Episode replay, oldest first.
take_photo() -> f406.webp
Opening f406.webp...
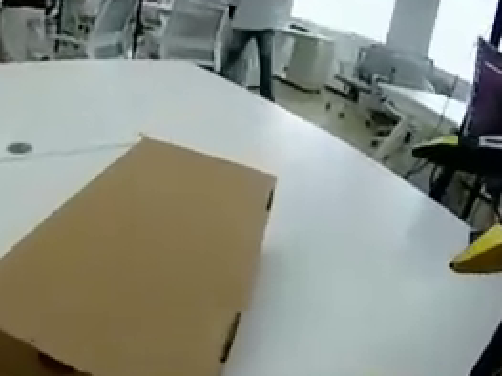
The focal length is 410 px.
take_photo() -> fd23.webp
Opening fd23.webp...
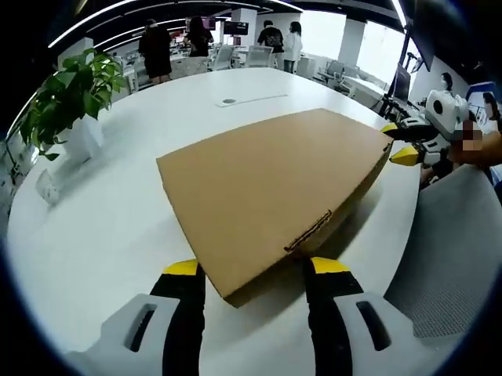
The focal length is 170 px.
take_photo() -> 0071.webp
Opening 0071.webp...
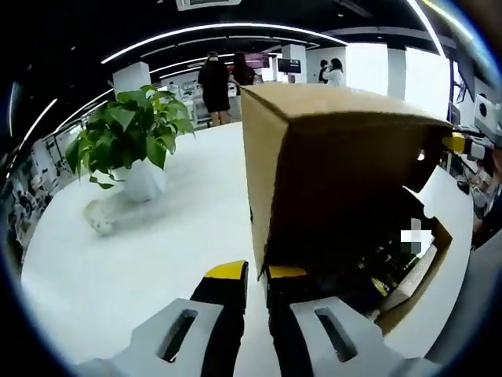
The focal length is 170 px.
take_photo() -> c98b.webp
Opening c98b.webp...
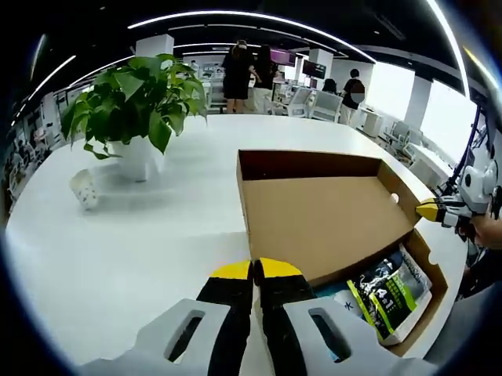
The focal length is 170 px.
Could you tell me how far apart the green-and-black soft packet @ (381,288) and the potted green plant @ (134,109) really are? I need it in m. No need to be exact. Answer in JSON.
{"result_m": 0.5}

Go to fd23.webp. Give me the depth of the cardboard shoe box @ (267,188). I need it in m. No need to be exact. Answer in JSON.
{"result_m": 0.1}

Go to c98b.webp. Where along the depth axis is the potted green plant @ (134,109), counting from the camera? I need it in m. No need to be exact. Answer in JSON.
{"result_m": 0.2}

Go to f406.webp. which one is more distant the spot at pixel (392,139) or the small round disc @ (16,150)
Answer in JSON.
{"result": "spot at pixel (392,139)"}

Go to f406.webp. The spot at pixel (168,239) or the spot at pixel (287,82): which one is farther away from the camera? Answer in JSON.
{"result": "spot at pixel (287,82)"}

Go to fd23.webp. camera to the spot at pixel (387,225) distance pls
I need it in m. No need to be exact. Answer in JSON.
{"result_m": 0.2}

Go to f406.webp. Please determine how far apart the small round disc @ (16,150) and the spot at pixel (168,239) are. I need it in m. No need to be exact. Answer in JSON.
{"result_m": 0.4}

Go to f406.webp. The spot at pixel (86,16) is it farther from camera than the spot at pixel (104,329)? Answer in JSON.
{"result": true}

